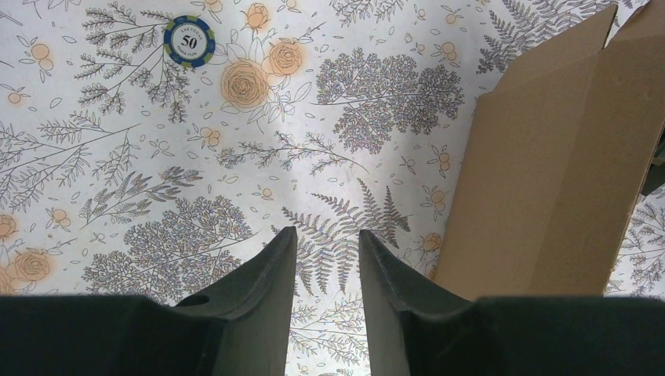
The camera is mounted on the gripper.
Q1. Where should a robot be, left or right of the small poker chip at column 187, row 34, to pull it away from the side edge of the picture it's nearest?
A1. right

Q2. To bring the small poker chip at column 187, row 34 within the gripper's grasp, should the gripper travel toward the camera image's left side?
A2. yes

